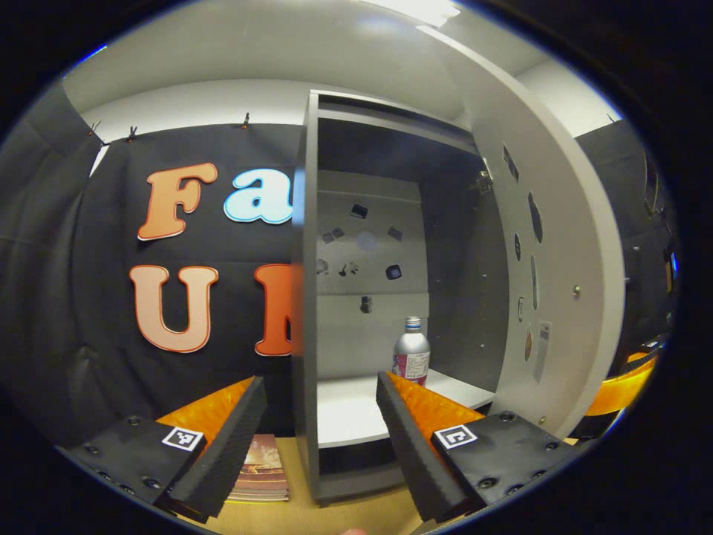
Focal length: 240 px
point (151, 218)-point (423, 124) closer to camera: point (423, 124)
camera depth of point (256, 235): 63.3 centimetres
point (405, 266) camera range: 63.3 centimetres
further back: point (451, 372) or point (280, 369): point (280, 369)
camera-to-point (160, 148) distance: 56.3 centimetres
